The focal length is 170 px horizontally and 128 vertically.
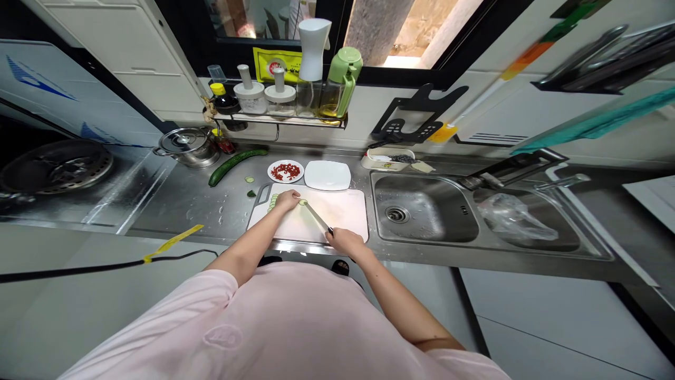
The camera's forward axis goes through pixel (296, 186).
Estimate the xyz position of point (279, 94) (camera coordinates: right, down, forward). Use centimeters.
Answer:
(-4.2, -29.6, 40.7)

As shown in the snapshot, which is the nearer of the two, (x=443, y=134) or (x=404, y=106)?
(x=404, y=106)

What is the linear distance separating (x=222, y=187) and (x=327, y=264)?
3.568 feet

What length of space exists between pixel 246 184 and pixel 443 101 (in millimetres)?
690

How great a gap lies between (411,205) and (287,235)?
2.172 feet

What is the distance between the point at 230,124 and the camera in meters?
0.518

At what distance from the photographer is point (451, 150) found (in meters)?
0.671

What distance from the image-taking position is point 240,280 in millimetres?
286

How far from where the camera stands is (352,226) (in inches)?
21.58

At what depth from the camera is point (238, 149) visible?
795 mm

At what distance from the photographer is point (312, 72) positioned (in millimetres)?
361

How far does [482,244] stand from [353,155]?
24.09 inches

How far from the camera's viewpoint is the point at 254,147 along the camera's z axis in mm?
814

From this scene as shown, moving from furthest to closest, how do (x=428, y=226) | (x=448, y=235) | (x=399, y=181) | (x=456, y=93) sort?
(x=399, y=181)
(x=428, y=226)
(x=448, y=235)
(x=456, y=93)

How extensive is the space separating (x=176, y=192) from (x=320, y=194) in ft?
1.796

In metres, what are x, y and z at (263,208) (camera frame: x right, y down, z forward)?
(-0.118, 0.102, 0.591)

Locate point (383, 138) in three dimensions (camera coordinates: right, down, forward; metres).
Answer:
(0.291, -0.216, 0.564)

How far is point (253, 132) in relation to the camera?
684 millimetres

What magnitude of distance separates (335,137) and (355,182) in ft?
0.860

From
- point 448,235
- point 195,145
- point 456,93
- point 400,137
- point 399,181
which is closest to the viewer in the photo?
point 456,93

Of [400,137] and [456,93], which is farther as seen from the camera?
[400,137]

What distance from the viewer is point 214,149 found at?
2.280 ft

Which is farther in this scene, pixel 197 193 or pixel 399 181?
pixel 399 181
